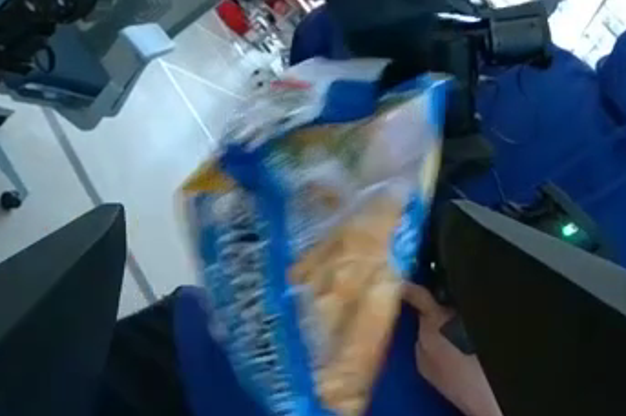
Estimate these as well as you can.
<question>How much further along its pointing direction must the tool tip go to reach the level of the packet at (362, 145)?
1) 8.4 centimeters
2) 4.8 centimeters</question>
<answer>2) 4.8 centimeters</answer>
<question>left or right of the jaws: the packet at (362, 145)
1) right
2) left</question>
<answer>1) right</answer>
